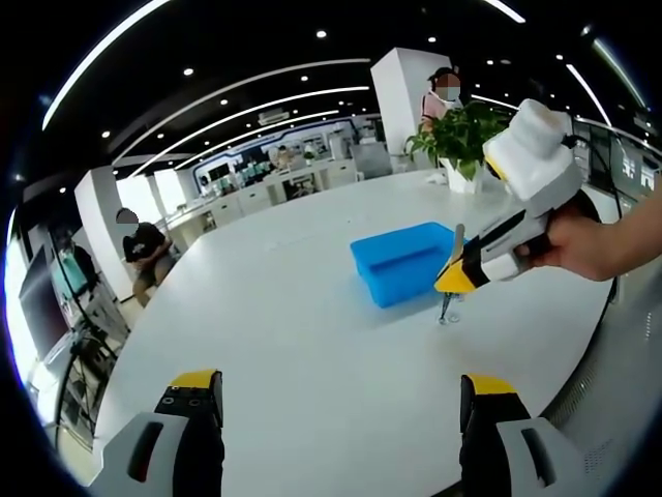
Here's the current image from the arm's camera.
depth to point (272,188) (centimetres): 285
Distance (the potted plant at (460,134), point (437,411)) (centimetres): 68
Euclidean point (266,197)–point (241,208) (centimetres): 34
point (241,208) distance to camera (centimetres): 237
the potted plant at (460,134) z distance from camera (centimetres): 49
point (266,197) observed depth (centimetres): 241
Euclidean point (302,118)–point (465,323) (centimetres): 555
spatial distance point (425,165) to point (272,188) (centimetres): 207
